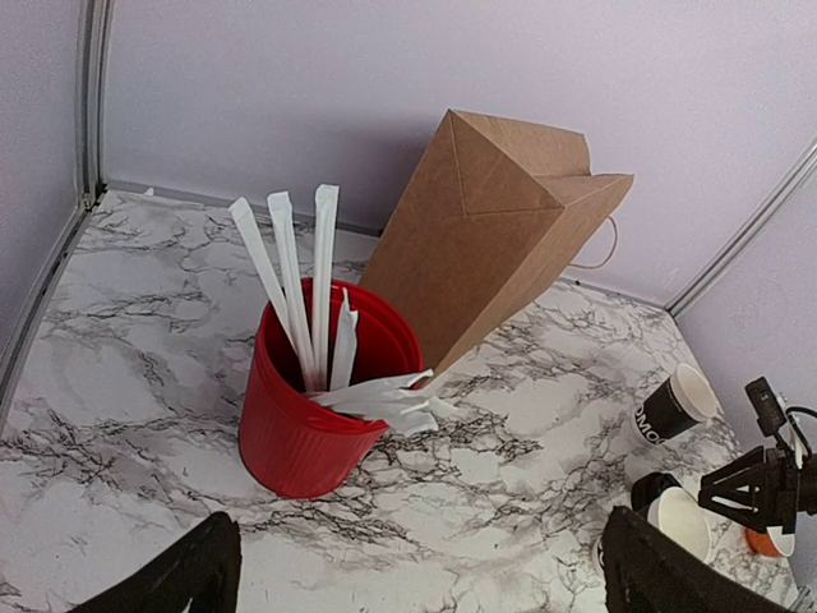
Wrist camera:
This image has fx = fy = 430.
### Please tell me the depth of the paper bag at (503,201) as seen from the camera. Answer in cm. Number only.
29.9

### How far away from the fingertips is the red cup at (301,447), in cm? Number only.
17.8

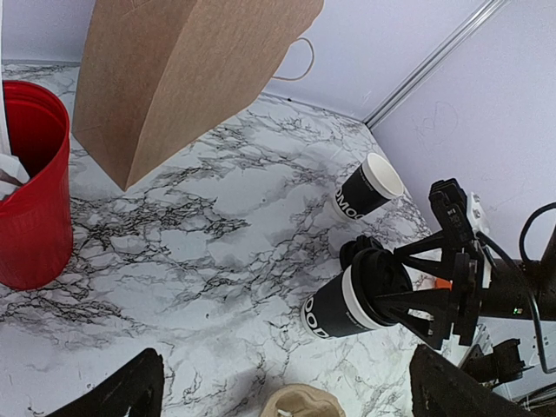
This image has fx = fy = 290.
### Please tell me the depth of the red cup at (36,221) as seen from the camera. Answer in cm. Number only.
14.3

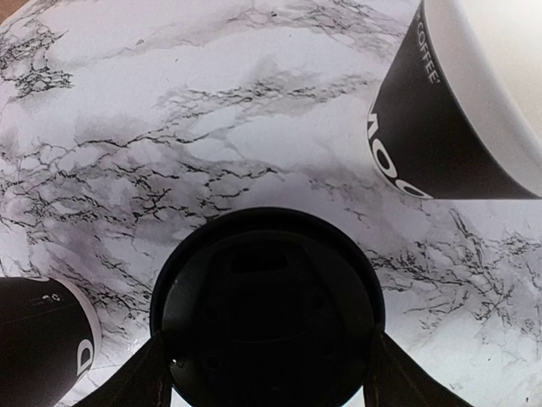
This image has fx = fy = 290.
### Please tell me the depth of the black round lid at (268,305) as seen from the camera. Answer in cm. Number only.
8.9

